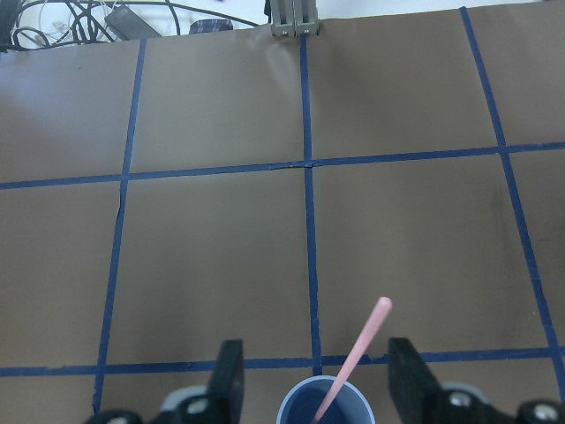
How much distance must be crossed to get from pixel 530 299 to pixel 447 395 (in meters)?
0.399

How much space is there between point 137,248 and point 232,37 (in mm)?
342

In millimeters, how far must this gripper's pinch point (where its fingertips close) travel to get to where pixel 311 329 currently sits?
301

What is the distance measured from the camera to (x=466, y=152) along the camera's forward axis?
20.14 inches

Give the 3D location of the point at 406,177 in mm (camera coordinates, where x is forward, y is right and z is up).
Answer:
(506, 151, 42)

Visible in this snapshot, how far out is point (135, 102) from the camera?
1.931 feet

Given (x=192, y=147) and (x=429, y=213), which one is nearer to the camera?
(x=429, y=213)

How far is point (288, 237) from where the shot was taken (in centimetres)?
49.3

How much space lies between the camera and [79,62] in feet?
2.057

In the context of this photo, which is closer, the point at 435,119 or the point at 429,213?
the point at 429,213

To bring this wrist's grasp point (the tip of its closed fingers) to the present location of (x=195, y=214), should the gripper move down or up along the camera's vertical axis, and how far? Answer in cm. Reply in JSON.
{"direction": "up", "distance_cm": 5.5}

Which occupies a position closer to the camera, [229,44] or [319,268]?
[319,268]

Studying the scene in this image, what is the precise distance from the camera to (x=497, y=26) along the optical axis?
1.896 feet

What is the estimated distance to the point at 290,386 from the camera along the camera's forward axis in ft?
1.418

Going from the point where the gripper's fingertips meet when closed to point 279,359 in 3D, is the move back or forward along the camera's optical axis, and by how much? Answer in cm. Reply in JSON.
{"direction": "forward", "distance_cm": 28.3}

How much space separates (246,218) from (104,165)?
0.214m

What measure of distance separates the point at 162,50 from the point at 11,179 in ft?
0.926

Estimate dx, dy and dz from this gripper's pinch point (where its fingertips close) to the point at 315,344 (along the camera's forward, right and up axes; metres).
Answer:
(0.285, 0.022, -0.085)

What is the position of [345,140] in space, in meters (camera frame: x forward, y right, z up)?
(0.534, 0.080, 0.094)

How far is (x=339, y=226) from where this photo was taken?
492 millimetres

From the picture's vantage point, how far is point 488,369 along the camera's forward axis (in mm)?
420

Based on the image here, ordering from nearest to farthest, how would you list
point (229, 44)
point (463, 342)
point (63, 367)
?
1. point (463, 342)
2. point (63, 367)
3. point (229, 44)

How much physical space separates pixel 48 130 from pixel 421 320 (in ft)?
1.823

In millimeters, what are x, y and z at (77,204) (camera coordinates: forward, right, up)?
(536, -271, 10)

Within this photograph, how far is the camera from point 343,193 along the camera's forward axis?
50.6 cm

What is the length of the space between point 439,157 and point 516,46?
21.1cm

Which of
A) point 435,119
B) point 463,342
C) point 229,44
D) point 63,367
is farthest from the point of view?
point 229,44
